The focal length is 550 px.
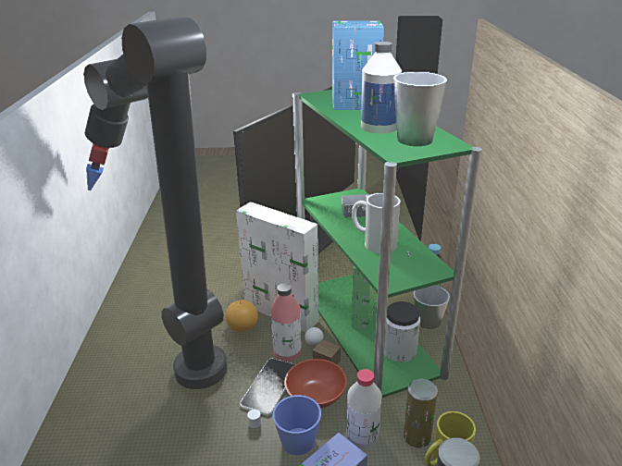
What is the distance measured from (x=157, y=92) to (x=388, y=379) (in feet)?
2.43

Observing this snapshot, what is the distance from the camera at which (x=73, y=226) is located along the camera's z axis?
1294 mm

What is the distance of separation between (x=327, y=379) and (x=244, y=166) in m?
0.54

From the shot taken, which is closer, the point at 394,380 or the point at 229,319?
the point at 394,380

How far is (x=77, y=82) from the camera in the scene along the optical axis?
4.378ft

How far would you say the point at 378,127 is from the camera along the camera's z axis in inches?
39.23

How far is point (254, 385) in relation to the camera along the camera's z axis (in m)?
1.18

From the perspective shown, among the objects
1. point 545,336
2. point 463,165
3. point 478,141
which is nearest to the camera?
point 545,336

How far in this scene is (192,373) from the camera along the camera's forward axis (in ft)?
3.88

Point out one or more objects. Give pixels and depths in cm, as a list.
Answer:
- phone (267, 387): 117.7 cm
- bottle (379, 91): 96.3 cm
- cup (431, 312): 130.3 cm

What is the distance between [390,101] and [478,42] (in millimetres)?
1296

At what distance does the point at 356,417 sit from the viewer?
100.8 cm

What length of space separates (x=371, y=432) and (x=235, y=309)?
45.1cm

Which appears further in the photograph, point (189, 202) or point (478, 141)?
point (478, 141)

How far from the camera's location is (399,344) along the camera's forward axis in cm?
119.9

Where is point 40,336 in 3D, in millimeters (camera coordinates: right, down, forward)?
(-536, 205, 1123)

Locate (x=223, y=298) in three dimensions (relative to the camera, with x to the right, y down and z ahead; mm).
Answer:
(-229, 171, 1465)

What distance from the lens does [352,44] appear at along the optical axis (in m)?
1.06
